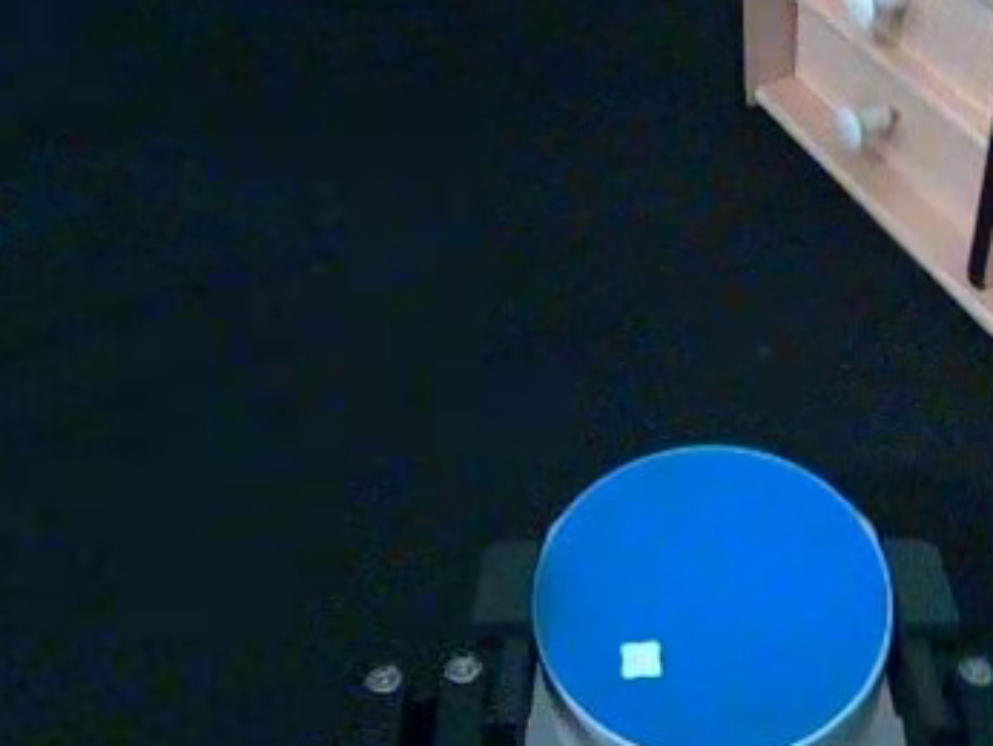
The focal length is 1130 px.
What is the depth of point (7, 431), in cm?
27.0
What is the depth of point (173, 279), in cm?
30.9
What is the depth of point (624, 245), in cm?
31.3
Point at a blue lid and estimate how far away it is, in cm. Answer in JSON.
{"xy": [713, 612], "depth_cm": 14.8}
